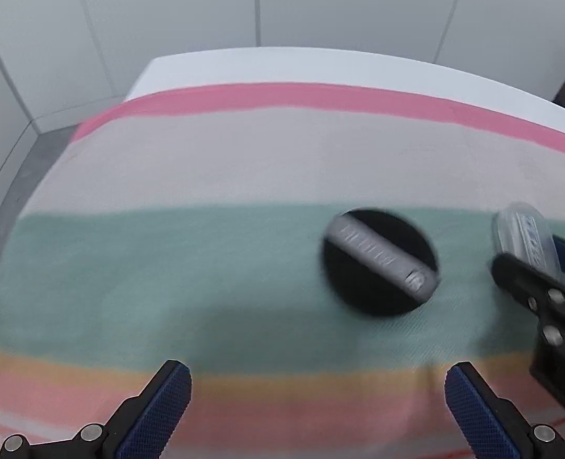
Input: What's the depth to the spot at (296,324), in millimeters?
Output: 132 millimeters
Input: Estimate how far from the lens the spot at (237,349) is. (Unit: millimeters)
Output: 126 millimeters
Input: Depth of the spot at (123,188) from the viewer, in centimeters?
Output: 17.4 centimeters
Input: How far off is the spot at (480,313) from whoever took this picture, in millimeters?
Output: 131 millimeters
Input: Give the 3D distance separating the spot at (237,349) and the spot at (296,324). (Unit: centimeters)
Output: 2.7 centimeters
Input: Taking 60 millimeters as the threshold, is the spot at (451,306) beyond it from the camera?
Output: Yes
